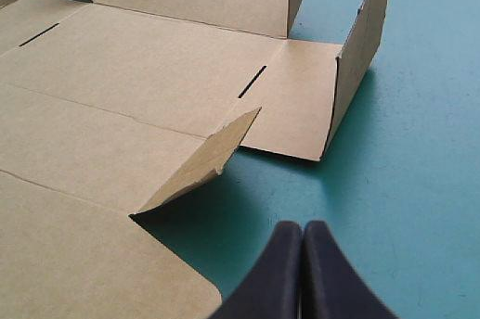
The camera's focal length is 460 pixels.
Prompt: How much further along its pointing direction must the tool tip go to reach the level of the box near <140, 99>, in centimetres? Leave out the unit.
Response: 31.9

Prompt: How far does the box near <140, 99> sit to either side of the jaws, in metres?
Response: left: 0.150

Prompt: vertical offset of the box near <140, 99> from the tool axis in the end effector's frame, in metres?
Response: down: 0.052

